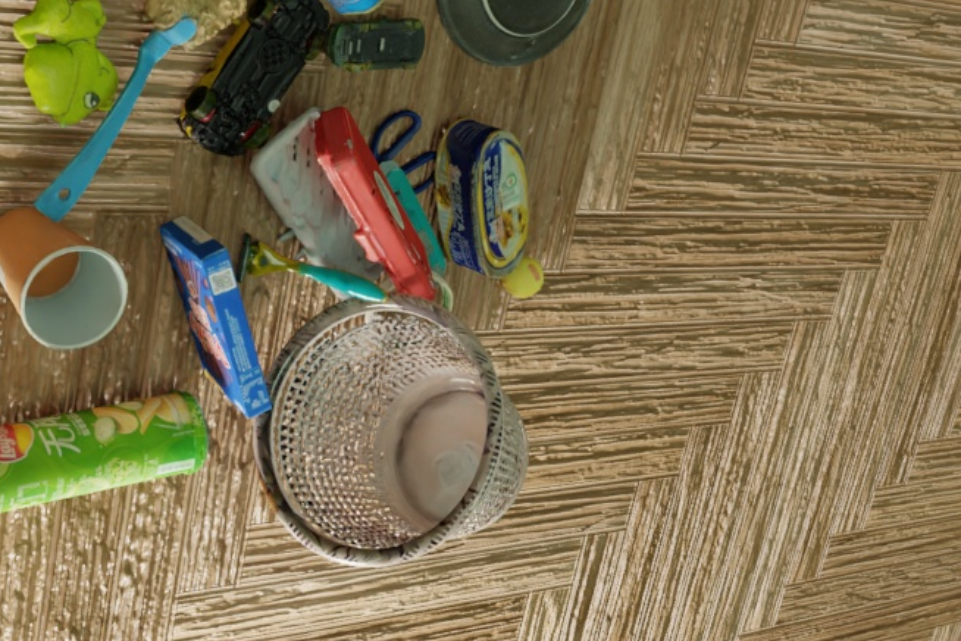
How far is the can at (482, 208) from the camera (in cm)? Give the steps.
Opposite edges: (481, 122), (481, 274)
Real size across the line of sight ≈ 13.8 cm
Size in pixels = 274 − 122 = 152 px
Focal length ≈ 1350 px
Depth = focal length × real size / size in pixels = 1350 × 13.8 / 152 = 122.6 cm
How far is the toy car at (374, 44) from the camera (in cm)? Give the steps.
Opposite edges: (324, 46), (425, 41)
Real size across the line of sight ≈ 8.5 cm
Size in pixels = √((425 − 324)² + (46 − 41)²) = 101 px
Depth = focal length × real size / size in pixels = 1350 × 8.5 / 101 = 113.6 cm
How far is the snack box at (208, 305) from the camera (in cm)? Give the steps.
Opposite edges: (185, 216), (248, 418)
Real size across the line of sight ≈ 17.4 cm
Size in pixels = √((248 − 185)² + (418 − 216)²) = 212 px
Depth = focal length × real size / size in pixels = 1350 × 17.4 / 212 = 110.8 cm
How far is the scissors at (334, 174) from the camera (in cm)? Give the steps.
Opposite edges: (273, 141), (444, 272)
Real size across the line of sight ≈ 19.1 cm
Size in pixels = √((444 − 273)² + (272 − 141)²) = 215 px
Depth = focal length × real size / size in pixels = 1350 × 19.1 / 215 = 119.9 cm
